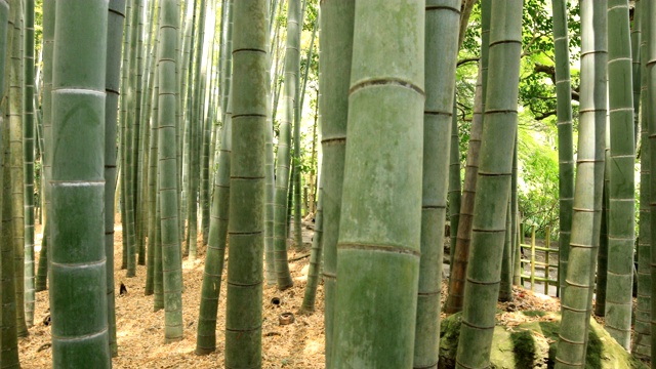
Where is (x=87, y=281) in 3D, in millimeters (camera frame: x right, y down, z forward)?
(-729, 294, 1429)

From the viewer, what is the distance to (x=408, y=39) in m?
0.89

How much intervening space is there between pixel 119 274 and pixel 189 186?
5.49ft

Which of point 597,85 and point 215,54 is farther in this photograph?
point 215,54

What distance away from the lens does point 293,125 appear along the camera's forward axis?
6727mm

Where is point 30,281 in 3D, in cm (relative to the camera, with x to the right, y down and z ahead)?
(-283, 92, 448)

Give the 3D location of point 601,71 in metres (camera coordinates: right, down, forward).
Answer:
(1.35, -0.56, 2.33)

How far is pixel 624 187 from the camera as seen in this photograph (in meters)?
2.60

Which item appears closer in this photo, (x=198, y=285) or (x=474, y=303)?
(x=474, y=303)

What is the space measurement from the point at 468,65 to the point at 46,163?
19.2 ft

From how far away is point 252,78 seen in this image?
1965 mm

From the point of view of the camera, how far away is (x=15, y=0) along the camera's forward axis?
8.46 feet

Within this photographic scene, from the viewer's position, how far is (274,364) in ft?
11.3

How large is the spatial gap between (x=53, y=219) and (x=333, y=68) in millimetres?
960

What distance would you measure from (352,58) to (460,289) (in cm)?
329

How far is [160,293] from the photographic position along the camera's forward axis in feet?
16.2

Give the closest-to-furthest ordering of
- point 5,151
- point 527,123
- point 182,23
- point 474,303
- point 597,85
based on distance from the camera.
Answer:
point 474,303 < point 597,85 < point 5,151 < point 182,23 < point 527,123

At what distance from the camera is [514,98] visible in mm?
1830

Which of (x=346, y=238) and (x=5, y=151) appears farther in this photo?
(x=5, y=151)

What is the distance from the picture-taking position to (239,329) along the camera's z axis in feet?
6.82

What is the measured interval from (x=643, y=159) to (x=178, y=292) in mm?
3717

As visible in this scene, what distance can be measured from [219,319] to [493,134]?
11.4ft

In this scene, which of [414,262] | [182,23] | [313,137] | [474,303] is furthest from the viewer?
[313,137]
